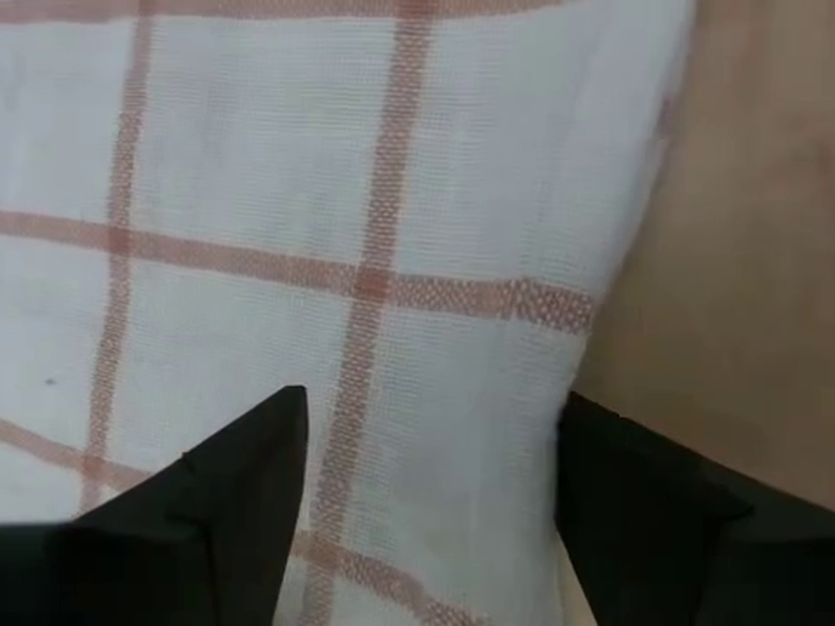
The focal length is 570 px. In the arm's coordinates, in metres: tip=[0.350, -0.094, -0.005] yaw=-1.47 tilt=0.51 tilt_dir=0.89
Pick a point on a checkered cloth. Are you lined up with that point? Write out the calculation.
Checkered cloth: at (178, 206)
Spot straight below the gripper: (425, 417)
Gap right in the image ≈ -0.056 m
Gap up in the image ≈ 0.045 m
Image right, in the arm's axes = (cos(yaw), sin(yaw)) = (cos(-1.47), sin(-1.47)) = (0.101, -0.995)
Image up, in the arm's axes = (-sin(yaw), cos(yaw)) = (0.995, 0.101)
Move = gap right × image right + gap up × image up = -0.056 × (0.101, -0.995) + 0.045 × (0.995, 0.101) = (0.039, 0.060) m
Target = tip + move = (0.350, -0.094) + (0.039, 0.060) = (0.389, -0.034) m
Length of the move = √(0.039² + 0.060²) = 0.072 m
Lined up (within 0.02 m)? 0.072 ≥ 0.02, so no
